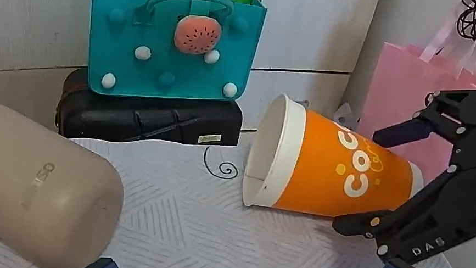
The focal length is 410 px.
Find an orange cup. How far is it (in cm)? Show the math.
Location: (307, 163)
Endpoints: (309, 213), (352, 132)
Size in the image = √((352 − 309)² + (213 − 132)²) = 92 px
Real size ≈ 6.9 cm
Depth = focal length × real size / size in the image = 410 × 6.9 / 92 = 30.8 cm
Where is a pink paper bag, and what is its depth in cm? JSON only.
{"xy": [407, 74], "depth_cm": 81.7}
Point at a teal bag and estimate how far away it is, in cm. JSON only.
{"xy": [166, 34], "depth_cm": 63.2}
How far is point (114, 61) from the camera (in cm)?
64.2
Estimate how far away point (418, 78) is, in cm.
79.7
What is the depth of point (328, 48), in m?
1.027
